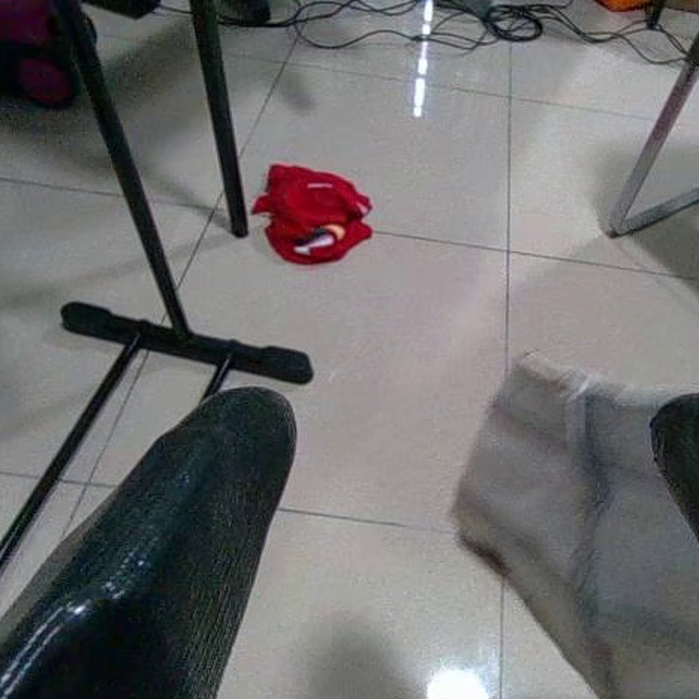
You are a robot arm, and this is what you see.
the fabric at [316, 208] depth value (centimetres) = 108
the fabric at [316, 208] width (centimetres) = 22
